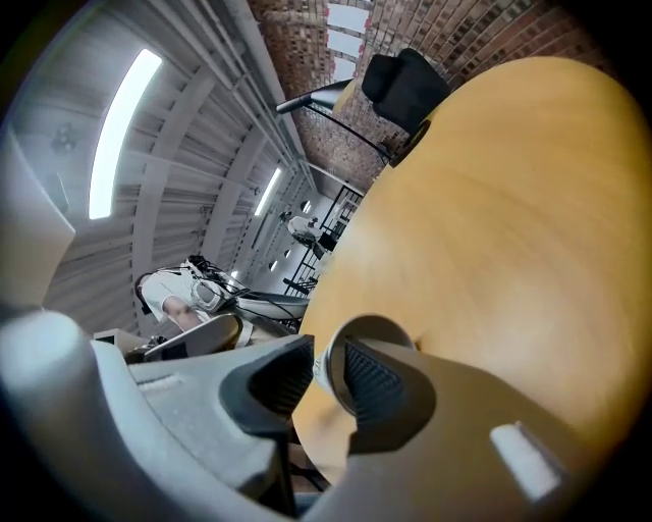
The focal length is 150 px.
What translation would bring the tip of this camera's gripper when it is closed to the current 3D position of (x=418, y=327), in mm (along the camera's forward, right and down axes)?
(14, 89, 9)

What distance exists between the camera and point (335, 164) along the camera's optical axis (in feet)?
11.96

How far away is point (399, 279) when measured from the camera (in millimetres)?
186

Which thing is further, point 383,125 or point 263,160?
point 263,160

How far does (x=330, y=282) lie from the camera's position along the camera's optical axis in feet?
1.84

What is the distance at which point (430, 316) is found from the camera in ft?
0.37

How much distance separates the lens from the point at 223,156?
2.09 metres

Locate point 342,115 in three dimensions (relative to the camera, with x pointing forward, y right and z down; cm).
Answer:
(168.0, 21.7, -199.5)

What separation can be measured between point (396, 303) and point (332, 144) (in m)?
3.44

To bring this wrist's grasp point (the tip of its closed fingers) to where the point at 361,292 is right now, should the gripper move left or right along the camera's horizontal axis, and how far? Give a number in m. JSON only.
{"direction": "right", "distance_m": 0.070}

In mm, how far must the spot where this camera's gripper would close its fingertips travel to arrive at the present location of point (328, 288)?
443

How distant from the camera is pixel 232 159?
2.34 m

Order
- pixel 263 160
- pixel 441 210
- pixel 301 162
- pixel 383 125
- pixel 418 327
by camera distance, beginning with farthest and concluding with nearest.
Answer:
pixel 301 162 → pixel 263 160 → pixel 383 125 → pixel 441 210 → pixel 418 327

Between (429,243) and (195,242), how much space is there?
3635 mm

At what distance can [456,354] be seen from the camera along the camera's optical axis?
0.244 feet

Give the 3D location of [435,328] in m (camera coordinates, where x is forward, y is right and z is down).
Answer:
(0.103, 0.087, 0.057)

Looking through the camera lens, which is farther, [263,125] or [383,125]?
[263,125]

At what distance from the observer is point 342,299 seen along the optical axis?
0.35m

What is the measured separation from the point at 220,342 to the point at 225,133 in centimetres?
310.5

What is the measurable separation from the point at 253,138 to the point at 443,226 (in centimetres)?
342.6

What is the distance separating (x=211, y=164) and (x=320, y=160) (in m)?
2.87

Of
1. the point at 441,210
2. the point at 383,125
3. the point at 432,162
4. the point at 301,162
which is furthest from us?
the point at 301,162

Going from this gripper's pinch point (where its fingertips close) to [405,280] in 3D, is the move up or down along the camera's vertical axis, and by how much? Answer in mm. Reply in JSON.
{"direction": "up", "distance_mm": 26}

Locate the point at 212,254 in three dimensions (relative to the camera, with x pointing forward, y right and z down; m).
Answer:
(2.807, -2.427, -0.090)

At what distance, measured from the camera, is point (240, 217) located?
12.075 ft

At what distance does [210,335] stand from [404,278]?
0.714 feet

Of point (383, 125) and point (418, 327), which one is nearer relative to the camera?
point (418, 327)
